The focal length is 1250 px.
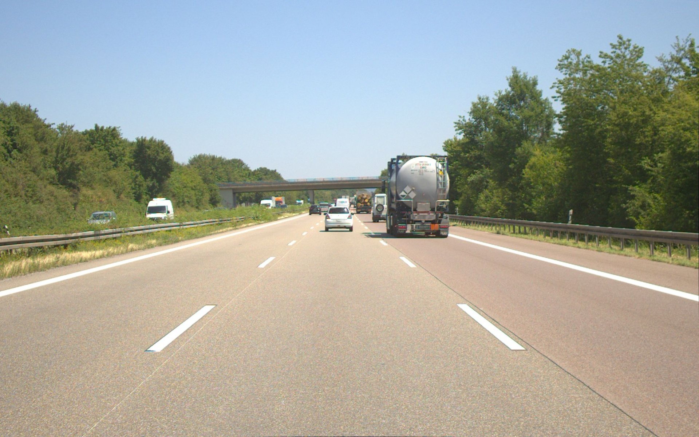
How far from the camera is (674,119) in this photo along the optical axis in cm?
4723

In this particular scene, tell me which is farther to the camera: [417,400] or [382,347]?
[382,347]

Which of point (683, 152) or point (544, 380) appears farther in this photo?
point (683, 152)

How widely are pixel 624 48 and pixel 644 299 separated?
43428 mm

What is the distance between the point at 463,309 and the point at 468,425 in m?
9.54

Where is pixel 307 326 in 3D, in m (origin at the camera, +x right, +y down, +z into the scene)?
(-0.50, 1.40, 15.60)

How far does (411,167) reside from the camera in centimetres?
5887

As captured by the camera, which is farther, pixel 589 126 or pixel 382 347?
pixel 589 126

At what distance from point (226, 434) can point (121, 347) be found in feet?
17.2

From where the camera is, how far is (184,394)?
9940 mm

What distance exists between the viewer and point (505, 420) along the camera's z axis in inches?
343

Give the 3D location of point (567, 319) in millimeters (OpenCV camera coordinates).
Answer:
(2888, 1377, 16321)

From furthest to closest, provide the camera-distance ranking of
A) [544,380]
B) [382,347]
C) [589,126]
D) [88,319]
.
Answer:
1. [589,126]
2. [88,319]
3. [382,347]
4. [544,380]

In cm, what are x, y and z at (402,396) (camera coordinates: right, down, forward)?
(44, 144, 991)

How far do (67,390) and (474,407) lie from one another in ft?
11.0

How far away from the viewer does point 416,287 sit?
22.7 m

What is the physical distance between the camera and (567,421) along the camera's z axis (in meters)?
8.81

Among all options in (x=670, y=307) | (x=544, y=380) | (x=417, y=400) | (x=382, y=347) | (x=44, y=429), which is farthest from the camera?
(x=670, y=307)

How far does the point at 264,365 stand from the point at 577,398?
3.28 metres

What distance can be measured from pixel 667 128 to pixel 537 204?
81.4 ft

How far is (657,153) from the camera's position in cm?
5411

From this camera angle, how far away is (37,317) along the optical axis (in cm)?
1678

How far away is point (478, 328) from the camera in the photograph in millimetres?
15251
